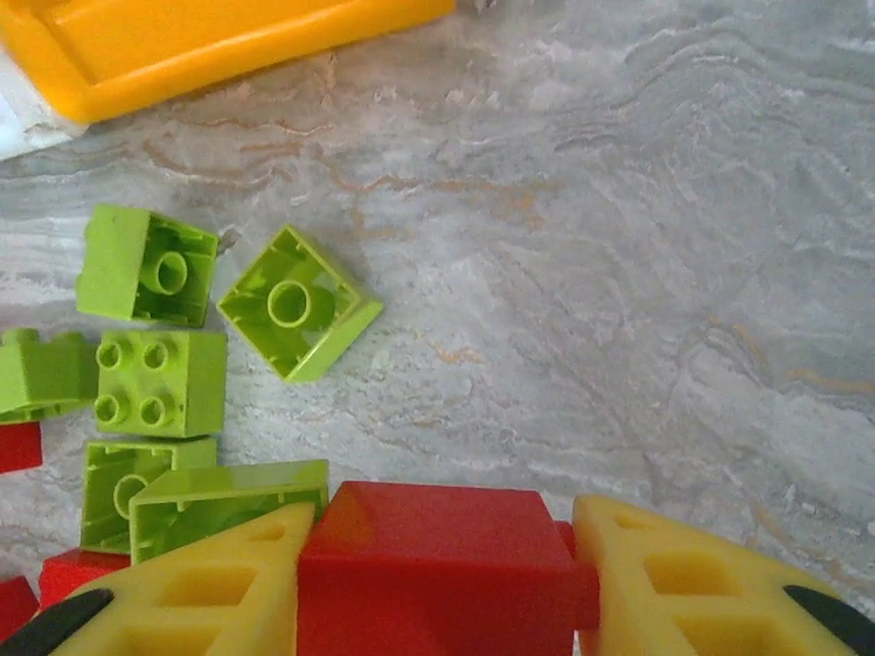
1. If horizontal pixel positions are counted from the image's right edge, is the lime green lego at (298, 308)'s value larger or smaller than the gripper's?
larger
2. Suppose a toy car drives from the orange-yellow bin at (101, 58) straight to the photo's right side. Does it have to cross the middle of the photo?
yes
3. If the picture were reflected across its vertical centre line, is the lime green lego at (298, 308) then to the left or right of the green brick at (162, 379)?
left
